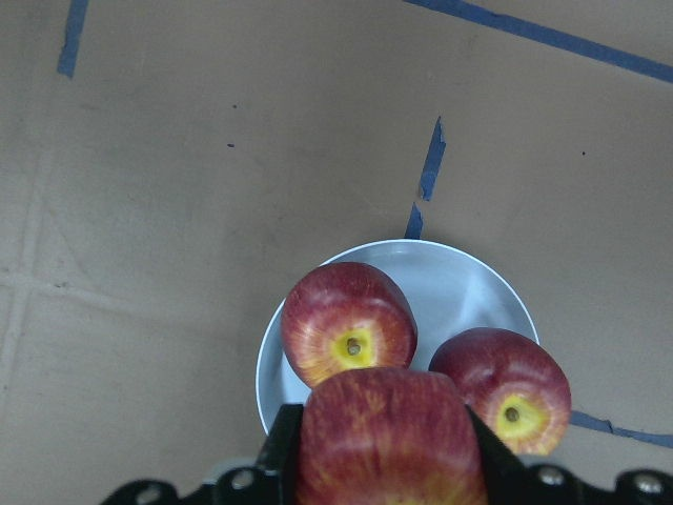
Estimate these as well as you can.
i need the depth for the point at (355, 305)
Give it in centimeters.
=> Depth: 25.3 centimeters.
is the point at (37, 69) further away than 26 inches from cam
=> No.
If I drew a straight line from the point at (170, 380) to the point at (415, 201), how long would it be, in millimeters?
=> Roughly 202 millimeters in a straight line.
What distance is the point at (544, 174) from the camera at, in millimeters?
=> Close to 318 millimeters.
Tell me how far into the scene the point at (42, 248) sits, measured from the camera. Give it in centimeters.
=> 31.2 centimeters or so.
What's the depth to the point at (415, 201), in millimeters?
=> 317 millimeters or so.
